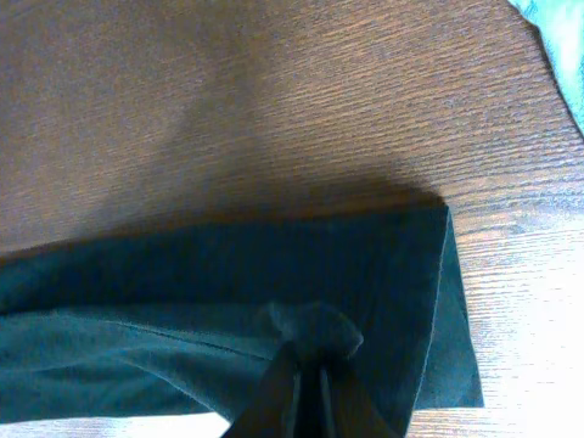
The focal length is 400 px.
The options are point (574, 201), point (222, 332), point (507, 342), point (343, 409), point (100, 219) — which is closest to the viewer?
point (343, 409)

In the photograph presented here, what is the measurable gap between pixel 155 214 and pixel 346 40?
0.471ft

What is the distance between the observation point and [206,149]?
0.702ft

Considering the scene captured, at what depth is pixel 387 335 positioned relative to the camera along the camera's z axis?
0.611 feet

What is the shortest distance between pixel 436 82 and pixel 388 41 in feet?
0.090

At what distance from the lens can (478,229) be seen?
177 millimetres

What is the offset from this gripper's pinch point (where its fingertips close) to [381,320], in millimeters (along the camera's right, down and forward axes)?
(39, 14, 93)

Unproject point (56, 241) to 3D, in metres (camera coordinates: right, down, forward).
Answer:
(-0.157, 0.015, 0.269)

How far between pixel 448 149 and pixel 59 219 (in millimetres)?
242

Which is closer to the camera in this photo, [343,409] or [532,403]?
[343,409]

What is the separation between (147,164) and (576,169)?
0.699 ft

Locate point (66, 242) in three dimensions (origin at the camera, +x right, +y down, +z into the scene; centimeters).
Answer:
(-14.9, 1.6, 26.6)

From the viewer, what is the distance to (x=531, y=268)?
173 mm

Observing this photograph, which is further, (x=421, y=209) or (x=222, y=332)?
(x=222, y=332)

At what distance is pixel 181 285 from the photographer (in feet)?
0.770

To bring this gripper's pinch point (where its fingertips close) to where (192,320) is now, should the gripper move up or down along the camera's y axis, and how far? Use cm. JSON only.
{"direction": "down", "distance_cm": 2.4}

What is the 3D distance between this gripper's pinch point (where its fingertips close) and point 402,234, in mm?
107

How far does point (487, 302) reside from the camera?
0.602 feet

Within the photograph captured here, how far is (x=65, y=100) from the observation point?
23.8 cm

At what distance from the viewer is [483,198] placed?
0.173 meters

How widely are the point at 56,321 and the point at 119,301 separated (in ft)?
0.176

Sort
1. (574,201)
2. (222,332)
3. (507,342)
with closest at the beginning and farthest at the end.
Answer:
(574,201) → (507,342) → (222,332)

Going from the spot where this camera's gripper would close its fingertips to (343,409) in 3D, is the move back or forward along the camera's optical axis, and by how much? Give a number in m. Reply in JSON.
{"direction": "back", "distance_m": 0.034}

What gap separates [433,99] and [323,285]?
0.336 feet

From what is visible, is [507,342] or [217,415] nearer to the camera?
[507,342]

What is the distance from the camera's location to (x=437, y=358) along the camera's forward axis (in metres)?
0.194

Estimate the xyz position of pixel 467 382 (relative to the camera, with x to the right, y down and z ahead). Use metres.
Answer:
(0.089, 0.082, 0.194)
